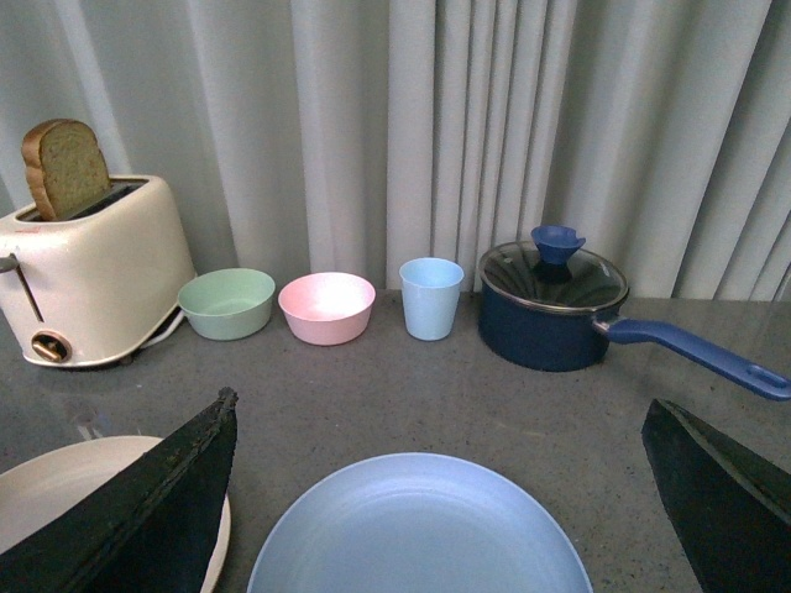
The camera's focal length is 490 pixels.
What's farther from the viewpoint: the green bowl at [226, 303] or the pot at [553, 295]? the green bowl
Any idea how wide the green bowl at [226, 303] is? 0.110 m
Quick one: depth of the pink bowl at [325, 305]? 0.643 m
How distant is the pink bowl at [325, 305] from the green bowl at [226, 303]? 0.133 m
